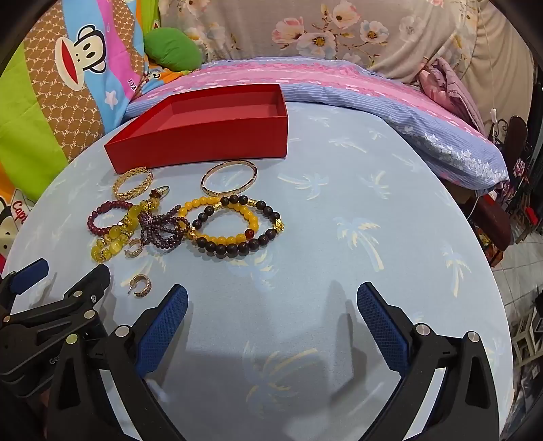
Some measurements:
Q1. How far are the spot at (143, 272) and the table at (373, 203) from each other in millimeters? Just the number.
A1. 211

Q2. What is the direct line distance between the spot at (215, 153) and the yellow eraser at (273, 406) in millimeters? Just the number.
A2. Not in this picture.

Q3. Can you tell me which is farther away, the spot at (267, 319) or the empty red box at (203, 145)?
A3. empty red box at (203, 145)

